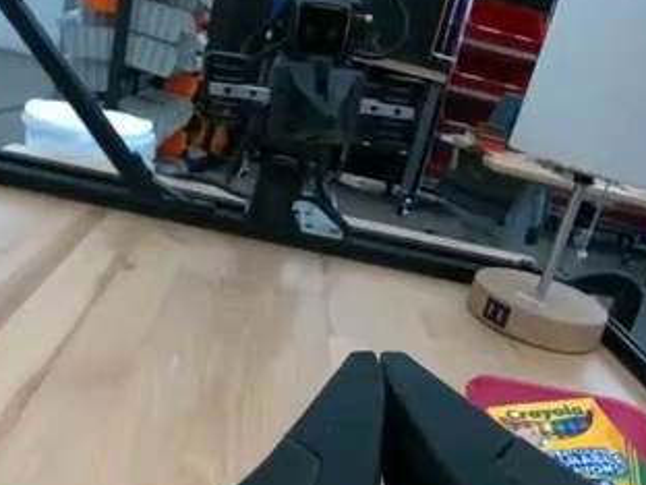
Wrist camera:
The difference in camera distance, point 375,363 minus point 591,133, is -502 mm.
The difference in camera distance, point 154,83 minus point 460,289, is 2103 mm.
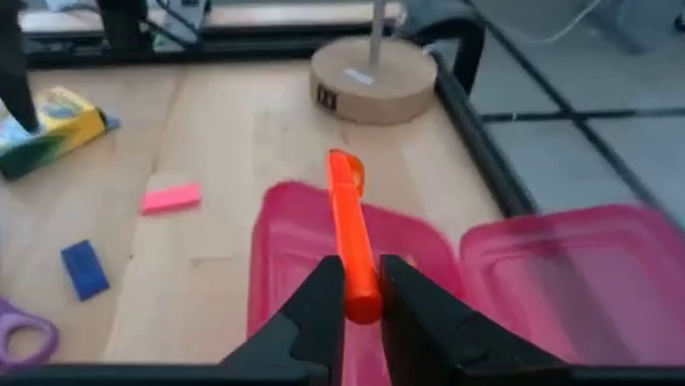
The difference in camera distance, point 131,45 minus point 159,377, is 486 mm.
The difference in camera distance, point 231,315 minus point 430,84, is -176 mm.
